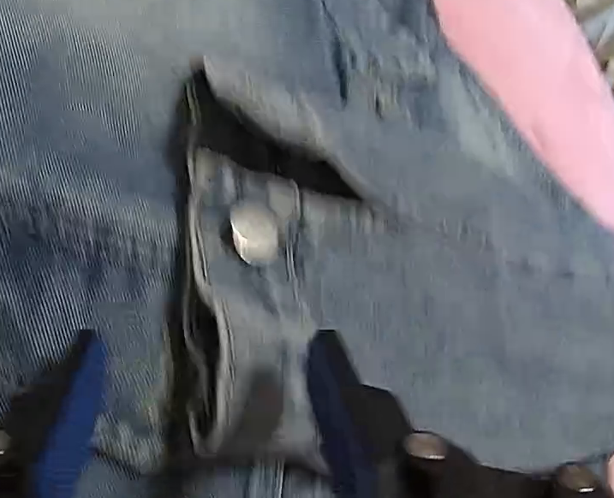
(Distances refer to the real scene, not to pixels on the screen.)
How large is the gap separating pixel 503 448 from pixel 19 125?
19.9cm

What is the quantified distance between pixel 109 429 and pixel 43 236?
49 millimetres

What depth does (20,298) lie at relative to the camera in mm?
112

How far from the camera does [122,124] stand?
0.13 meters

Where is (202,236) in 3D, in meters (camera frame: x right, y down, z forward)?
(-0.027, -0.003, 0.134)

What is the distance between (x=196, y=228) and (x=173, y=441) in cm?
5.5

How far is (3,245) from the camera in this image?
0.365 feet

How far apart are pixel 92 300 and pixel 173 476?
0.05 m

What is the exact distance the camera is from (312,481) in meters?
0.14

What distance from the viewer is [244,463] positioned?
13.0 cm

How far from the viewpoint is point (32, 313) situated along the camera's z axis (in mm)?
112

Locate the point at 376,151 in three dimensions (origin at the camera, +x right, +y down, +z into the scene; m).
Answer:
(0.026, -0.035, 0.192)

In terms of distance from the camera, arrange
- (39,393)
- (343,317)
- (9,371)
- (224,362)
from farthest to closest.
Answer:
(343,317) → (224,362) → (9,371) → (39,393)

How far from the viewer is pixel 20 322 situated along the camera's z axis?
0.11 meters

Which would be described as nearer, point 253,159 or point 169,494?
point 169,494

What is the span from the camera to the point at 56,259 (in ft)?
0.38

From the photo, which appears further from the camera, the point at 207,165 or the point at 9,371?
the point at 207,165

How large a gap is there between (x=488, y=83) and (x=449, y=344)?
0.27 m

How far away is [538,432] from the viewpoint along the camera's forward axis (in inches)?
8.00

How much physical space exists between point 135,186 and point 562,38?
2.507 feet

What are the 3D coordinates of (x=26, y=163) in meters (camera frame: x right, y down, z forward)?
(-0.068, -0.021, 0.115)

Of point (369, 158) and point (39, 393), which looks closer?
point (39, 393)

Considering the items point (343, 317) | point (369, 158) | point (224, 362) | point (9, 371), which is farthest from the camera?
point (369, 158)
